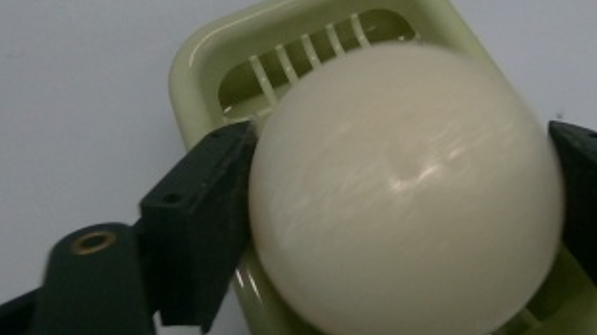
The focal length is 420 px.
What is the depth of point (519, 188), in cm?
7.7
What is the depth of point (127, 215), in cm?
13.4
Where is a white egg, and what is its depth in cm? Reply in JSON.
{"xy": [406, 196], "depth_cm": 7.2}
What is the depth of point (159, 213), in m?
0.065
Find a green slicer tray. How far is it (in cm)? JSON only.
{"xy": [375, 4], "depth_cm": 13.4}
